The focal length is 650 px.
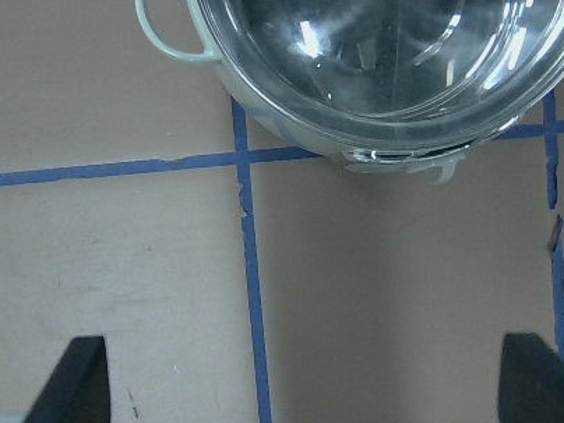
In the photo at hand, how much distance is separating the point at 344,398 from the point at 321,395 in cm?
1.8

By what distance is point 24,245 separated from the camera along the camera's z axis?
497 mm

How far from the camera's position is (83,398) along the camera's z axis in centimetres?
12.3

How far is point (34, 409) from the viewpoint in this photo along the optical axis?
11.3 centimetres

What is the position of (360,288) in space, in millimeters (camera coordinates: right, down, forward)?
(61, 60, 514)

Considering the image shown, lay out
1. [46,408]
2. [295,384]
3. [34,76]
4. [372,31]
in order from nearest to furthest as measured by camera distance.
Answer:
1. [46,408]
2. [372,31]
3. [34,76]
4. [295,384]

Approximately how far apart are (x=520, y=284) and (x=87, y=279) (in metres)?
0.34

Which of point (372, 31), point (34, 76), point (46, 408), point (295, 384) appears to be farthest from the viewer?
point (295, 384)

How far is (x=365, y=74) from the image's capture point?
17.75 inches

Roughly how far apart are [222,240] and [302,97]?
169 millimetres

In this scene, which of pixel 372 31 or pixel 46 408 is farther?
pixel 372 31

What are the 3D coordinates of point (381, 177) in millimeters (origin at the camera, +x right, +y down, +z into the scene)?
(77, -26, 507)

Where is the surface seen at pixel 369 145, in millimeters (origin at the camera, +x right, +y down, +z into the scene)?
(49, -37, 373)

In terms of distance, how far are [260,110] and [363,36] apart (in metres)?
0.10

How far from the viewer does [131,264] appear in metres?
0.50

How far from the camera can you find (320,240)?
0.51 meters

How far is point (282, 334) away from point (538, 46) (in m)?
0.28

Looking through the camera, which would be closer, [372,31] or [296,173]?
[372,31]

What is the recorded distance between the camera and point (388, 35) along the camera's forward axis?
0.45 meters

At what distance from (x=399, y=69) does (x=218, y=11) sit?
0.490 ft

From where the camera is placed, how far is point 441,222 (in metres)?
0.51

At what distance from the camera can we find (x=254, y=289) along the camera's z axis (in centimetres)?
51.0
